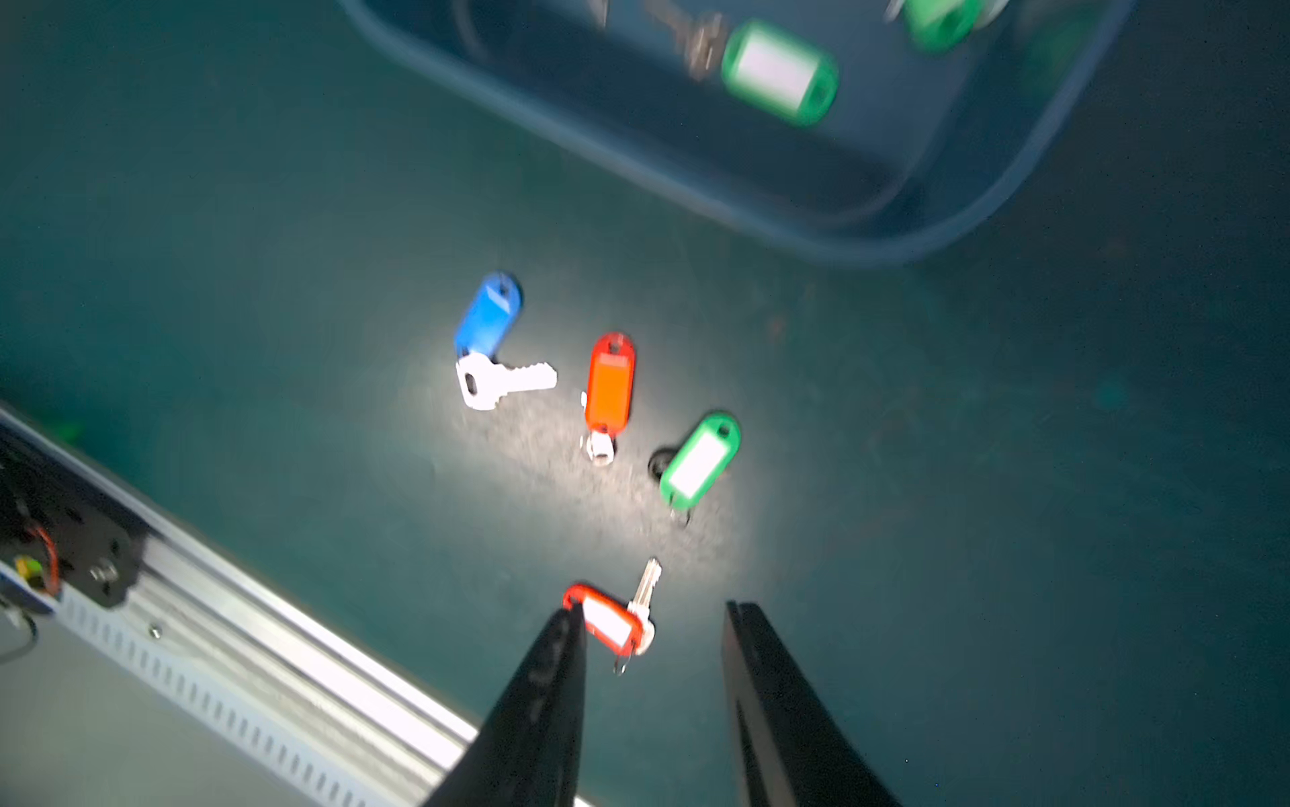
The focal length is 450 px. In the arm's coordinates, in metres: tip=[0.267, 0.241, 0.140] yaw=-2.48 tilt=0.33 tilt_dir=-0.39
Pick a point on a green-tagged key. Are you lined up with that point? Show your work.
Green-tagged key: pixel (705, 455)
Where the gripper would land: (699, 452)
Gap right in the image ≈ 0.004 m
Gap up in the image ≈ -0.002 m
Image right, in the arm's axes = (cos(yaw), sin(yaw)) = (cos(-2.48), sin(-2.48)) = (-0.789, -0.614)
Image up, in the arm's axes = (-sin(yaw), cos(yaw)) = (0.614, -0.789)
Move = gap right × image right + gap up × image up = 0.004 × (-0.789, -0.614) + (-0.002) × (0.614, -0.789) = (-0.004, -0.001) m
Goal = tip + move = (0.267, 0.241) + (-0.004, -0.001) = (0.263, 0.240) m
Length of the move = √((-0.004)² + (-0.001)²) = 0.004 m
Lined up (within 0.02 m)? 0.004 < 0.02, so yes
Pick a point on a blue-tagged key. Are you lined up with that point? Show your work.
Blue-tagged key: pixel (494, 309)
Where the gripper would land: (699, 452)
Gap right in the image ≈ -0.104 m
Gap up in the image ≈ 0.063 m
Image right, in the arm's axes = (cos(yaw), sin(yaw)) = (cos(-2.48), sin(-2.48)) = (-0.789, -0.614)
Image up, in the arm's axes = (-sin(yaw), cos(yaw)) = (0.614, -0.789)
Move = gap right × image right + gap up × image up = -0.104 × (-0.789, -0.614) + 0.063 × (0.614, -0.789) = (0.121, 0.014) m
Goal = tip + move = (0.267, 0.241) + (0.121, 0.014) = (0.388, 0.255) m
Length of the move = √(0.121² + 0.014²) = 0.122 m
Lined up (within 0.02 m)? 0.122 ≥ 0.02, so no
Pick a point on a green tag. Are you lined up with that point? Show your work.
Green tag: pixel (777, 71)
Where the gripper would land: (699, 452)
Gap right in the image ≈ 0.029 m
Gap up in the image ≈ 0.154 m
Image right, in the arm's axes = (cos(yaw), sin(yaw)) = (cos(-2.48), sin(-2.48)) = (-0.789, -0.614)
Image up, in the arm's axes = (-sin(yaw), cos(yaw)) = (0.614, -0.789)
Move = gap right × image right + gap up × image up = 0.029 × (-0.789, -0.614) + 0.154 × (0.614, -0.789) = (0.072, -0.139) m
Goal = tip + move = (0.267, 0.241) + (0.072, -0.139) = (0.339, 0.102) m
Length of the move = √(0.072² + (-0.139)²) = 0.157 m
Lined up (within 0.02 m)? 0.157 ≥ 0.02, so no
